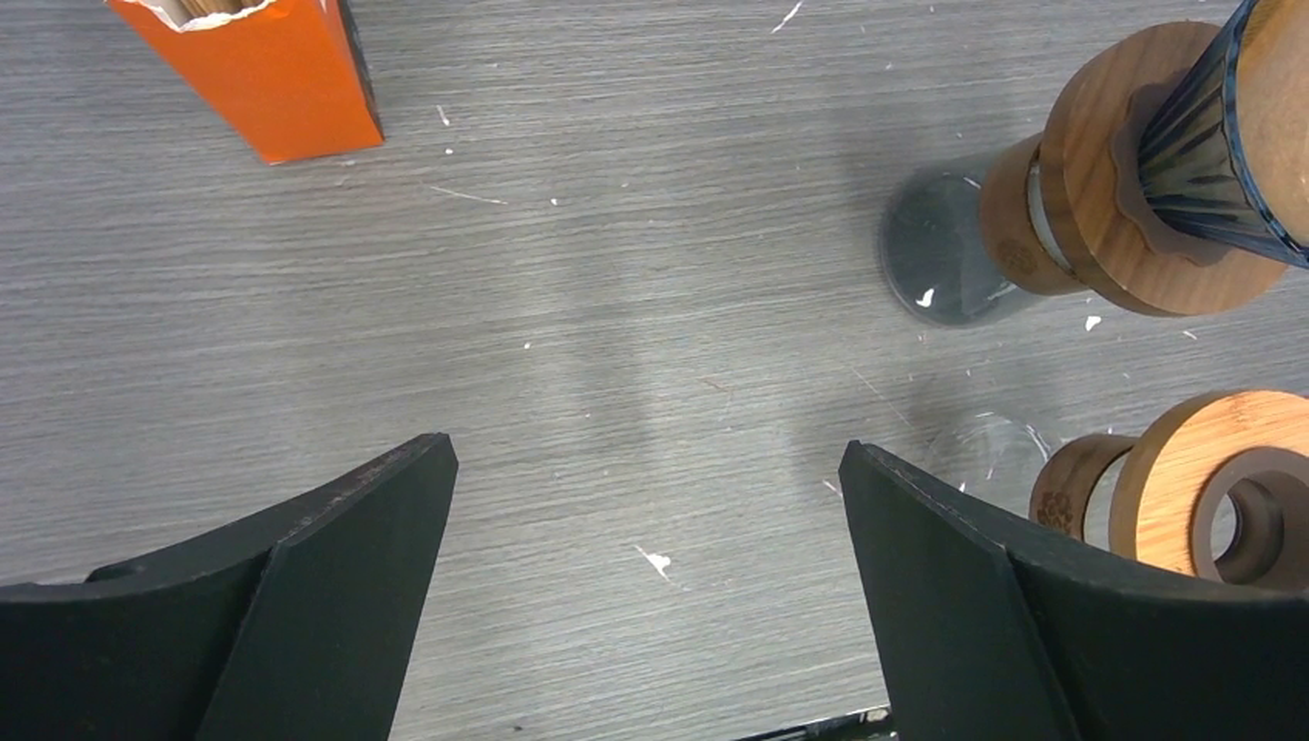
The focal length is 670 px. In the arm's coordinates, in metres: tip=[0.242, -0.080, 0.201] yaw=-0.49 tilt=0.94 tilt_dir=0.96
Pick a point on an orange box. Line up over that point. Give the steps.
Orange box: pixel (270, 57)
Going straight down, the gripper lands at: (590, 433)
Gap right in the image ≈ -0.114 m
Gap up in the image ≈ 0.129 m
Image right, in the arm's axes = (cos(yaw), sin(yaw)) = (cos(-0.49), sin(-0.49)) = (0.882, -0.471)
Image up, in the arm's axes = (-sin(yaw), cos(yaw)) = (0.471, 0.882)
Move = gap right × image right + gap up × image up = -0.114 × (0.882, -0.471) + 0.129 × (0.471, 0.882) = (-0.040, 0.167) m
Goal = tip + move = (0.242, -0.080) + (-0.040, 0.167) = (0.202, 0.087) m
Length of the move = √((-0.040)² + 0.167²) = 0.172 m
Already lined up (within 0.02 m)? 0.172 ≥ 0.02, so no
